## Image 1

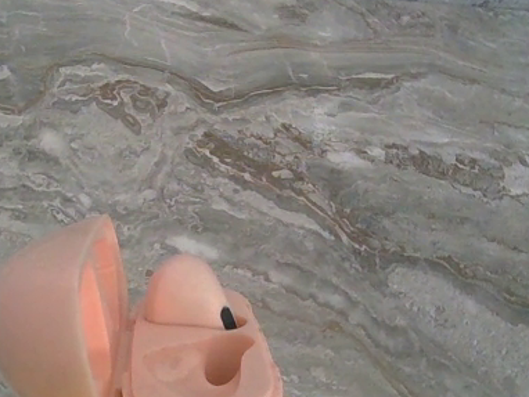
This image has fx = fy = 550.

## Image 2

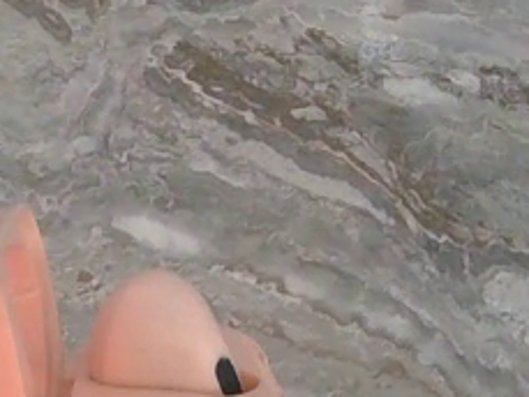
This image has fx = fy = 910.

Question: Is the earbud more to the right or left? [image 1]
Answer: left

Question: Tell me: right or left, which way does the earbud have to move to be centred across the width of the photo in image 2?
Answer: right

